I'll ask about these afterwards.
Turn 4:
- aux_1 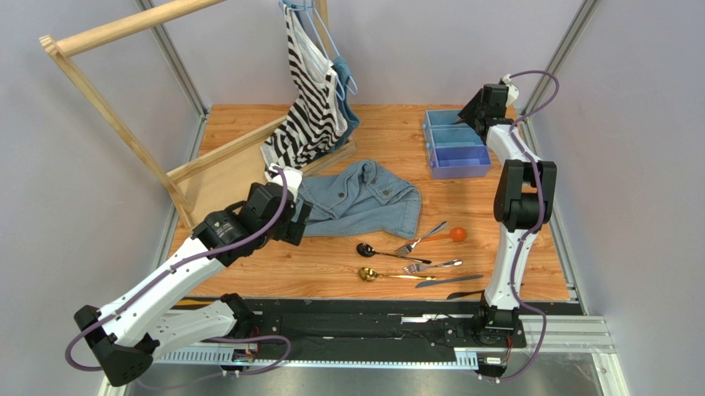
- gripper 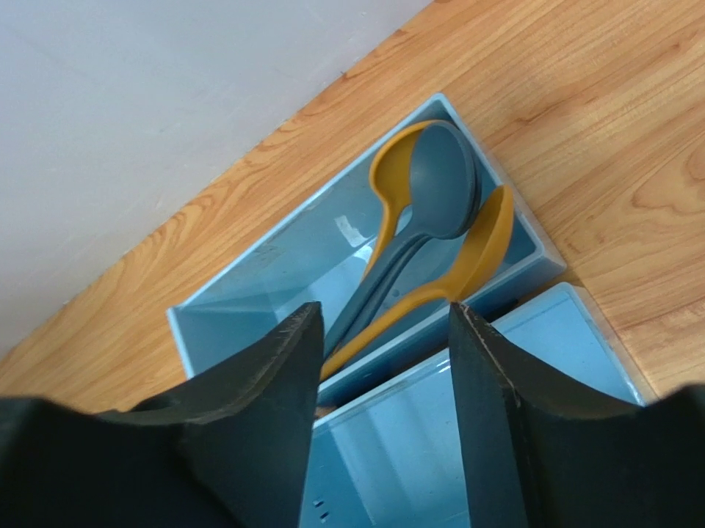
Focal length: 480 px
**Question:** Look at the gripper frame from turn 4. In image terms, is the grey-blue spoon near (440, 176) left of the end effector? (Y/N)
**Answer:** N

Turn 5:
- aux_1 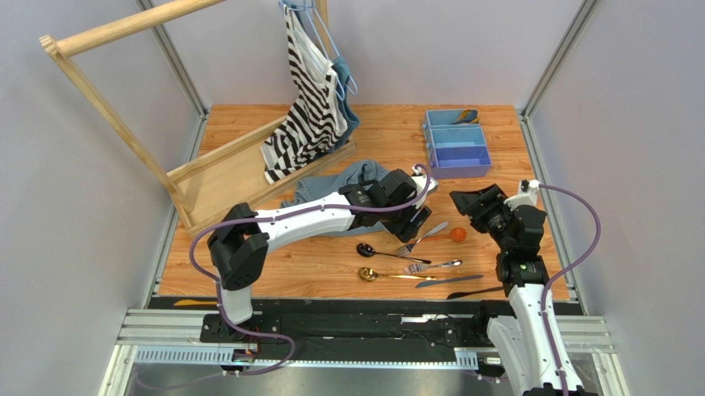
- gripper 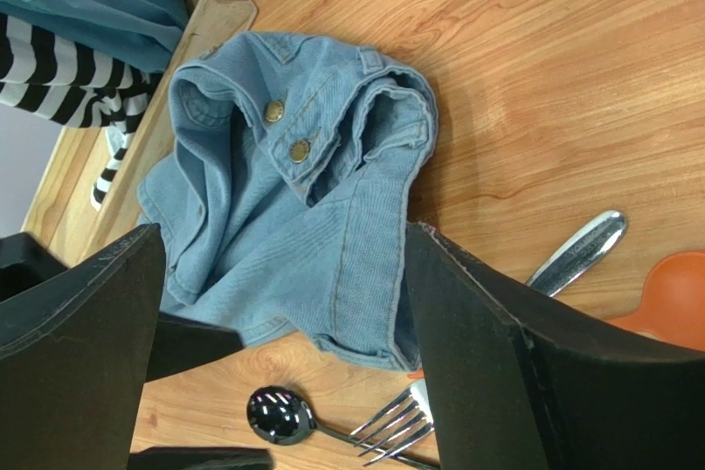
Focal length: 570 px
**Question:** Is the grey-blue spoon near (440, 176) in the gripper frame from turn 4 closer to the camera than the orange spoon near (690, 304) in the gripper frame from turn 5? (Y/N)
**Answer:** Y

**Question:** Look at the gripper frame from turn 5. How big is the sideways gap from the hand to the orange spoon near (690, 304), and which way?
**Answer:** 0.158 meters to the right

